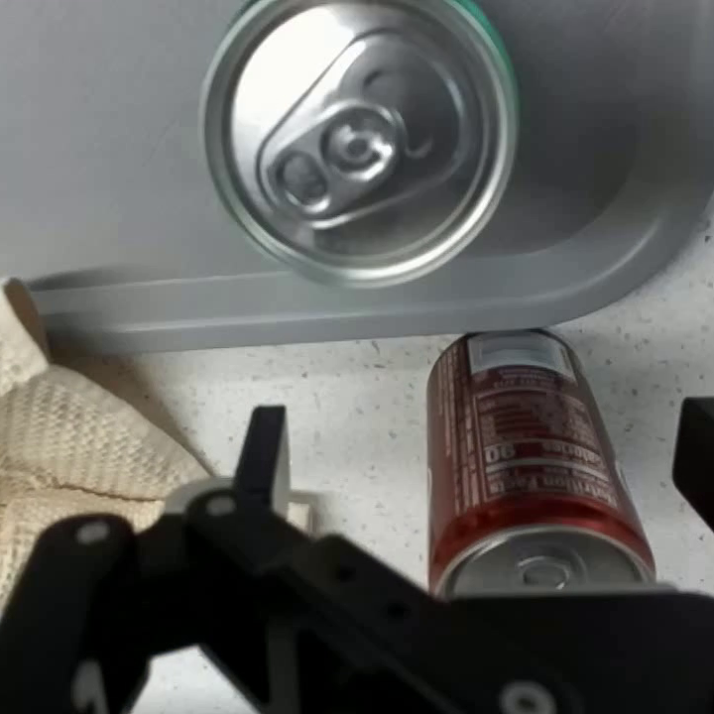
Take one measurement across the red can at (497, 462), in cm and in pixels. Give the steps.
Actual size ~ 5.2 cm
Endpoints: (428, 465), (614, 458)
Apparent size = sqrt((614 - 428)**2 + (465 - 458)**2) = 186 px
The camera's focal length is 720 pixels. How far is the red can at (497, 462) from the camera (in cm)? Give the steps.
Depth = focal length * actual size / apparent size = 720 * 5.2 / 186 = 20.1 cm
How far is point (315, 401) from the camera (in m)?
0.28
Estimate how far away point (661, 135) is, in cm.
21.4
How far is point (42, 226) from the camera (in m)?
0.25
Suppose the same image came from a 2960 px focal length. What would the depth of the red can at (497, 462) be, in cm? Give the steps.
Depth = focal length * actual size / apparent size = 2960 * 5.2 / 186 = 82.8 cm
